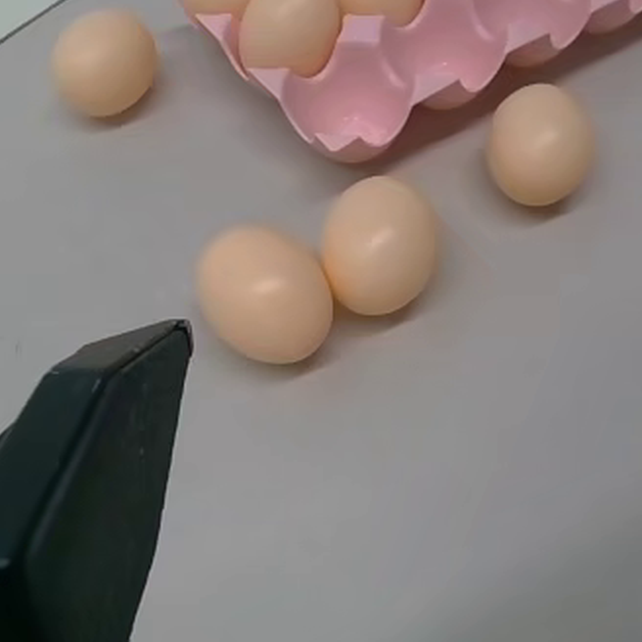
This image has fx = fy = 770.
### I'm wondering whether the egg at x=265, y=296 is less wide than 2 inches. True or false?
True.

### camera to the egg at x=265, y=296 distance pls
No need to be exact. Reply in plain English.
Approximately 9 inches.

